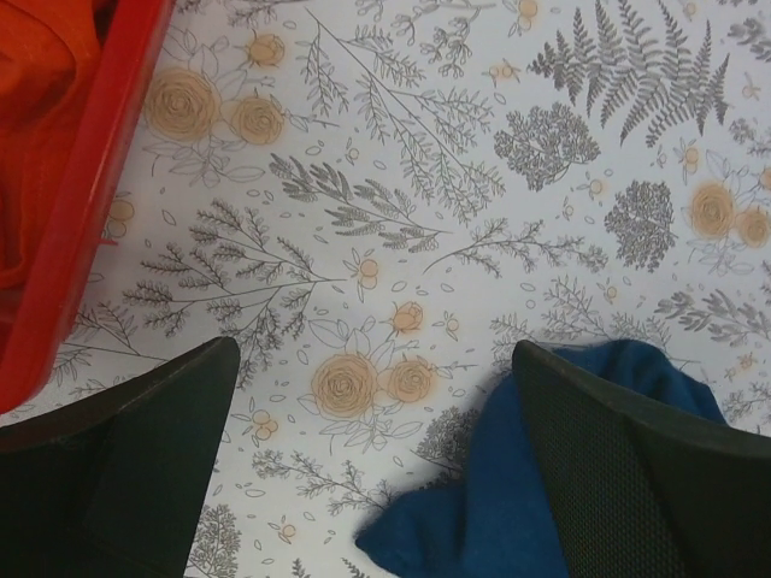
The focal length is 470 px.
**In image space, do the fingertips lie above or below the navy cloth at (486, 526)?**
above

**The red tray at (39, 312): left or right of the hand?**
left

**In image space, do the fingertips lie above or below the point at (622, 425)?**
above

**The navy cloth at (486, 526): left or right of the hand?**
right

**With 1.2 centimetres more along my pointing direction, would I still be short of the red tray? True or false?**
true

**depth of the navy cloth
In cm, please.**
28.1 centimetres

